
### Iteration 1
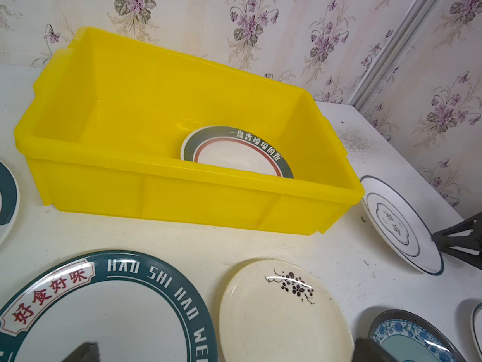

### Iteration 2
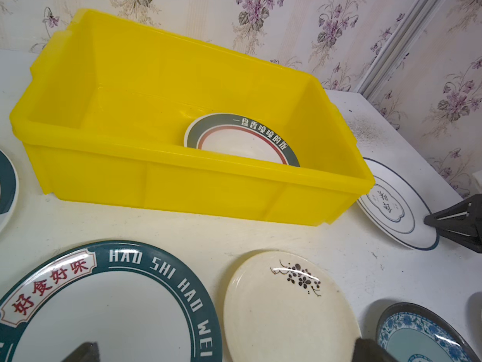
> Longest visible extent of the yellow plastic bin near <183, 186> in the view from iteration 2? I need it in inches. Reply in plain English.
Approximately 14.0 inches.
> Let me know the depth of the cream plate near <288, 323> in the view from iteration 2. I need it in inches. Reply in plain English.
About 10.8 inches.
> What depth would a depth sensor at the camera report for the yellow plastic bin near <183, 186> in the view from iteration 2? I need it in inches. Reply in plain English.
The yellow plastic bin near <183, 186> in the view from iteration 2 sits about 10.9 inches away.
